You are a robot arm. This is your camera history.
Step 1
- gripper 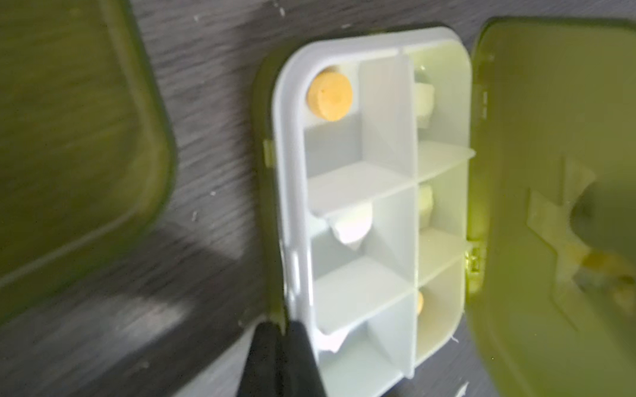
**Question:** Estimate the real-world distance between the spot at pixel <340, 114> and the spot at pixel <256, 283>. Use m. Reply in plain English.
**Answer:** approx 0.046 m

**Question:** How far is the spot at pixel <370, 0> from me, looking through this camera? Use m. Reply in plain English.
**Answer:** Around 0.101 m.

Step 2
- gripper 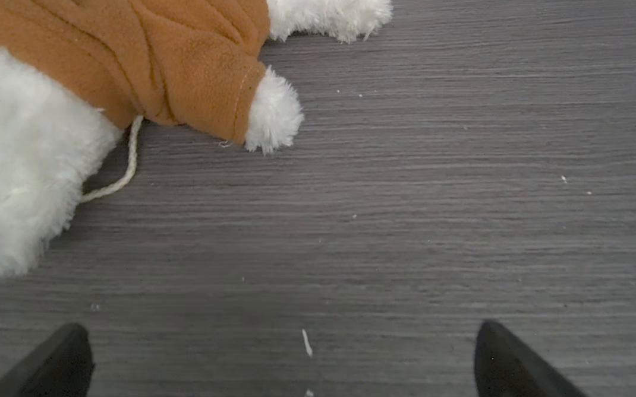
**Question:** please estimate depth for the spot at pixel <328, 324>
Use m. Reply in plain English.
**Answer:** Depth: 0.192 m.

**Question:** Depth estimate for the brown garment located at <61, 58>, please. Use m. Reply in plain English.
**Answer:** I'd estimate 0.158 m.

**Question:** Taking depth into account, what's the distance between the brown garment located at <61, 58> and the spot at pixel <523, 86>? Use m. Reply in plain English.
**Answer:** About 0.276 m, straight-line.

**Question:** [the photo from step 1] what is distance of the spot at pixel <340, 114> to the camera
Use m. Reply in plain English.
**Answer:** That's 0.091 m.

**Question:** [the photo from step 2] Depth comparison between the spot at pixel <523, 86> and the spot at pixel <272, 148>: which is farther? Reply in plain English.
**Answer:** The spot at pixel <523, 86> is more distant.

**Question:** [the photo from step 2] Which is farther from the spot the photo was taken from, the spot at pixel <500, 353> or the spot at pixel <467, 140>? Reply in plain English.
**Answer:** Farther: the spot at pixel <467, 140>

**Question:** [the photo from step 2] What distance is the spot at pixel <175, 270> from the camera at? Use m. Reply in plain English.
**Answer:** 0.200 m.

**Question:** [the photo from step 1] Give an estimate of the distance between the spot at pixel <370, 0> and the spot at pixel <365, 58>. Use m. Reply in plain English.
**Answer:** My estimate is 0.029 m.

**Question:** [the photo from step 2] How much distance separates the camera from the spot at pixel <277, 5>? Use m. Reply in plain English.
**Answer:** I'd say 0.236 m.

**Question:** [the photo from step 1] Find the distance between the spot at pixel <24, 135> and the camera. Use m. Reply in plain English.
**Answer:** The depth is 0.059 m.

